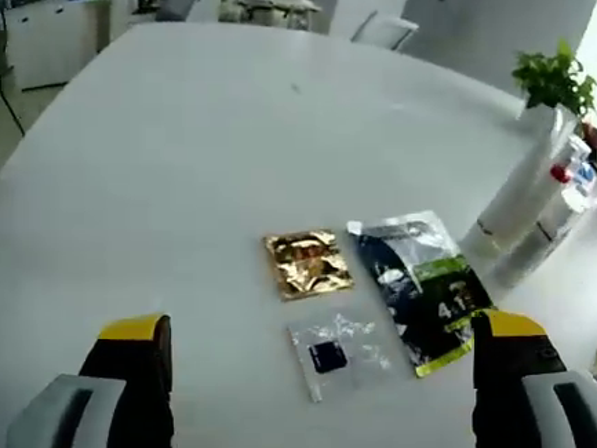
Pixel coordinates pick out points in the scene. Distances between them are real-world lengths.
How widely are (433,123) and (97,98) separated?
0.63 meters

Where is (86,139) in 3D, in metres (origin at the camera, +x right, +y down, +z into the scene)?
(-0.269, -0.096, 0.284)

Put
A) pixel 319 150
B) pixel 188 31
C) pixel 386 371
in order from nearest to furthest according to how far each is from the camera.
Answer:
pixel 386 371, pixel 319 150, pixel 188 31

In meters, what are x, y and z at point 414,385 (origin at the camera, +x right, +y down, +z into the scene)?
(0.084, 0.124, 0.184)

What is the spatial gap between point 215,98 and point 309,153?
0.597 ft

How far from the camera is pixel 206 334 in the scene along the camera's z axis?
18.5 cm

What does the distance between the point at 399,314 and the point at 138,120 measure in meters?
0.38

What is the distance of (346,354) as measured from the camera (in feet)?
0.64

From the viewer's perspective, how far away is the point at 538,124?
0.71 m

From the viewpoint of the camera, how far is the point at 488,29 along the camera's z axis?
180.5 cm

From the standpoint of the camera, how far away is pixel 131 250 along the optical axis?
212 mm

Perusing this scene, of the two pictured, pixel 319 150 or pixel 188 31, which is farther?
pixel 188 31

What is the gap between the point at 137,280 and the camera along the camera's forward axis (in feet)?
0.65

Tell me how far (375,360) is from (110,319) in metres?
0.19

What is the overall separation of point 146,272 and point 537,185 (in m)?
0.36

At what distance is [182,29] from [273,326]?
86.1 centimetres

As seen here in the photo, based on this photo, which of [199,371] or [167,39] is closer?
[199,371]

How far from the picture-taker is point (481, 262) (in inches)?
11.18

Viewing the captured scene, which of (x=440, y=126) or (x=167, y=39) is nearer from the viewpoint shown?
(x=440, y=126)

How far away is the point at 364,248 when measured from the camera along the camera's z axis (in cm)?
26.1

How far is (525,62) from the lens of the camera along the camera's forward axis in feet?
2.18

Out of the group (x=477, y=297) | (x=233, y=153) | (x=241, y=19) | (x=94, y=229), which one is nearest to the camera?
(x=94, y=229)

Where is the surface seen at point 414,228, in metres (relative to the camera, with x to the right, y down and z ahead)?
(0.124, 0.006, 0.298)
